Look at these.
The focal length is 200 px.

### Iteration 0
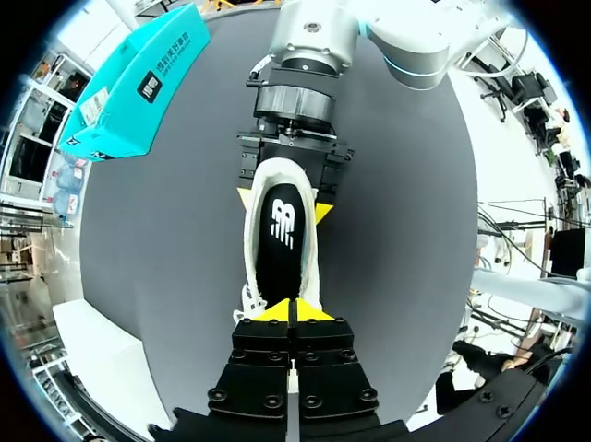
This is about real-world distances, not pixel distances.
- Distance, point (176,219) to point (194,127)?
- 6.8 inches

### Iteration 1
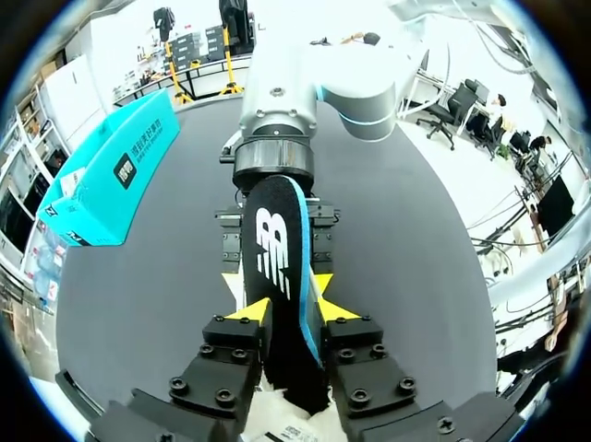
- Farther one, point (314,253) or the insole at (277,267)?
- point (314,253)
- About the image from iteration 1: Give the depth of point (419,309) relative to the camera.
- 8.7 inches

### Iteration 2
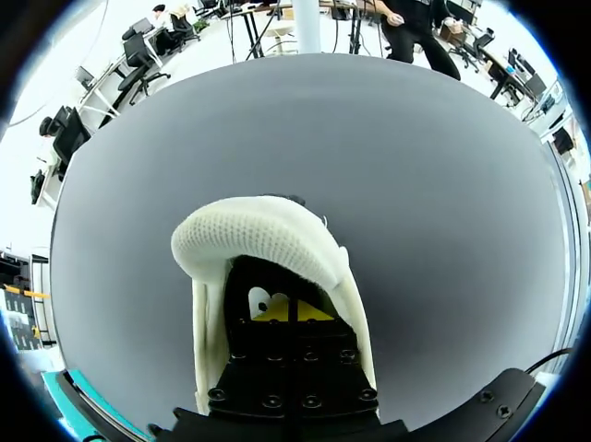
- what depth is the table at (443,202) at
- 6.1 inches

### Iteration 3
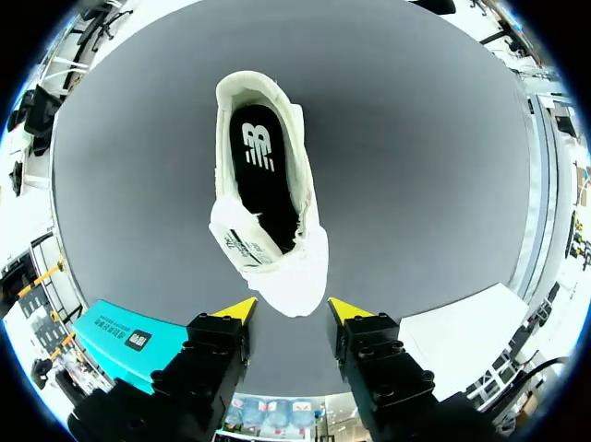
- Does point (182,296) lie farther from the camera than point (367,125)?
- yes
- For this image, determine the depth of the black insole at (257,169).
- 8.1 inches
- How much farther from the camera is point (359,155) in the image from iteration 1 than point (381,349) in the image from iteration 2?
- 10.4 inches
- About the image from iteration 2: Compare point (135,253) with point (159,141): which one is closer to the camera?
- point (135,253)
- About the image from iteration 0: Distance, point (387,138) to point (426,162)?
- 3.4 inches
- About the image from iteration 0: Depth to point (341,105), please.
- 11.4 inches
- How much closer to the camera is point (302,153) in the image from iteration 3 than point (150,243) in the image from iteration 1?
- 4.7 inches
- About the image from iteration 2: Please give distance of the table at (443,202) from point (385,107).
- 5.3 inches
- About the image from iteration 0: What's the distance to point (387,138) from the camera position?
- 11.1 inches
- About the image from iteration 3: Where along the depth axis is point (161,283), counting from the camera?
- 11.7 inches
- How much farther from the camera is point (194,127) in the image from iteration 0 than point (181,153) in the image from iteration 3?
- 2.4 inches
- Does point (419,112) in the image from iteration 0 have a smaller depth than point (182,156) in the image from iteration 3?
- no
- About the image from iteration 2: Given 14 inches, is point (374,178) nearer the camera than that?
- yes
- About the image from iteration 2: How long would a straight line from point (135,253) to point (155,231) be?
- 1.8 inches
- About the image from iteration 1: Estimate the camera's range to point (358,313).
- 8.8 inches
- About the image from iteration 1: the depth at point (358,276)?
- 9.9 inches
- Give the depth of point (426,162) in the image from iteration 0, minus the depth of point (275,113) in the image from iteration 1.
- 3.8 inches
